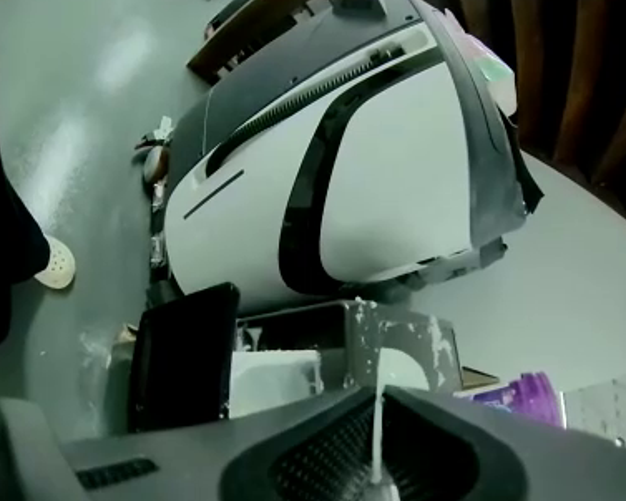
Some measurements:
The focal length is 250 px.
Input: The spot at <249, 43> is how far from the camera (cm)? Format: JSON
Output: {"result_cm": 104.0}
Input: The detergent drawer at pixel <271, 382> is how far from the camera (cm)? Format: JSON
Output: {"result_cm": 17.1}
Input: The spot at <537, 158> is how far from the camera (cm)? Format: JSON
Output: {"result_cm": 112.2}
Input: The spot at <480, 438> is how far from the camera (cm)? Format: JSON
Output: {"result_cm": 4.8}
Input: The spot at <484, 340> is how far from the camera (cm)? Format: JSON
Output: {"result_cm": 117.4}
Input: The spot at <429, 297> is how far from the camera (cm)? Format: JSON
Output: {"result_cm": 142.5}
